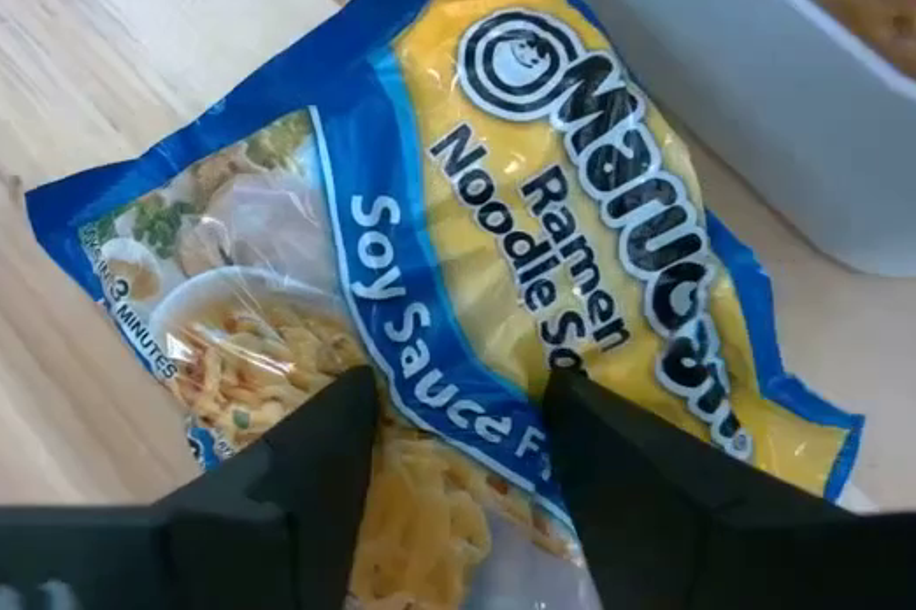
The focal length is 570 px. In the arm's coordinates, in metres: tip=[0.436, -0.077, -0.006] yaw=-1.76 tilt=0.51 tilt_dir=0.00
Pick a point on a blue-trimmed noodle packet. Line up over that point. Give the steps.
Blue-trimmed noodle packet: pixel (437, 312)
Going straight down, the gripper lands at: (462, 393)
Offset right in the image ~ -0.003 m
Offset up in the image ~ 0.013 m
Image right, in the arm's axes = (cos(yaw), sin(yaw)) = (cos(-1.76), sin(-1.76)) = (-0.188, -0.982)
Image up, in the arm's axes = (-sin(yaw), cos(yaw)) = (0.982, -0.188)
Move = offset right * image right + offset up * image up = -0.003 * (-0.188, -0.982) + 0.013 * (0.982, -0.188) = (0.013, 0.001) m
Goal = tip + move = (0.436, -0.077) + (0.013, 0.001) = (0.449, -0.076) m
Length of the move = sqrt(0.013**2 + 0.001**2) = 0.013 m
Already lined up (within 0.02 m)? 0.013 < 0.02, so yes
